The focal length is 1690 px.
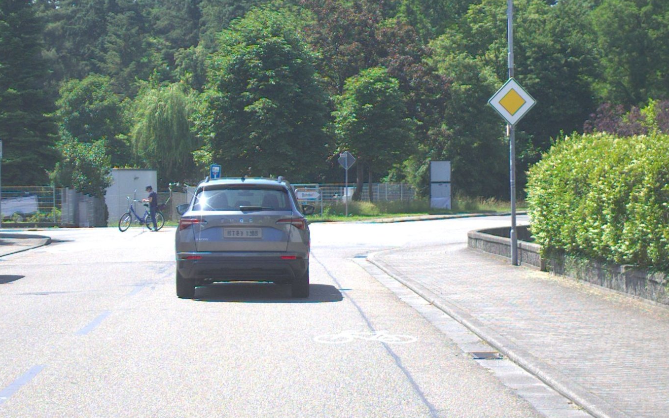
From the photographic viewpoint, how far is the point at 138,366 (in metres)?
13.9

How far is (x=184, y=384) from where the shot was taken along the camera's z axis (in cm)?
1282

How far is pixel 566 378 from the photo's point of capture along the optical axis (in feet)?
43.0

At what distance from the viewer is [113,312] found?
20.0m

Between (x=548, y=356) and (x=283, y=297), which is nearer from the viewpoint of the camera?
(x=548, y=356)

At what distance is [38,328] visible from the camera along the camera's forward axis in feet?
58.7

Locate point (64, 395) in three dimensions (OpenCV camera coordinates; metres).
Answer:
(-1.94, 1.33, 12.10)

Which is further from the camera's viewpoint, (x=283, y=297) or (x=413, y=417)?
(x=283, y=297)

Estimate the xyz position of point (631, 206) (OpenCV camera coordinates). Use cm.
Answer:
(353, -3, 2022)

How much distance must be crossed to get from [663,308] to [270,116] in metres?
56.7

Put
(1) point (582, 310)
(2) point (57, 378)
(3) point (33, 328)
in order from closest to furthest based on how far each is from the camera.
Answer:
(2) point (57, 378) → (3) point (33, 328) → (1) point (582, 310)

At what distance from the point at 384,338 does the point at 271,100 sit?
5906 cm

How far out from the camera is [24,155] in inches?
2774

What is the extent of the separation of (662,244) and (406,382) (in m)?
7.17

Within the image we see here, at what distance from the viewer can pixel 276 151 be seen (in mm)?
75945

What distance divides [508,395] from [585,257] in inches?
464

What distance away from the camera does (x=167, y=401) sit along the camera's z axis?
38.5 ft

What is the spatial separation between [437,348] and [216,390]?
3.83m

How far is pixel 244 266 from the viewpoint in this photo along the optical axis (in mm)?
21334

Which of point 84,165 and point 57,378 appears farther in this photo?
point 84,165

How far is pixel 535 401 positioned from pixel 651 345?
11.5 feet

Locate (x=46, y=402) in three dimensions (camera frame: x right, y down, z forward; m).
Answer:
(-2.01, 1.34, 11.71)

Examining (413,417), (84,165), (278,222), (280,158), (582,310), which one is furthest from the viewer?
(280,158)
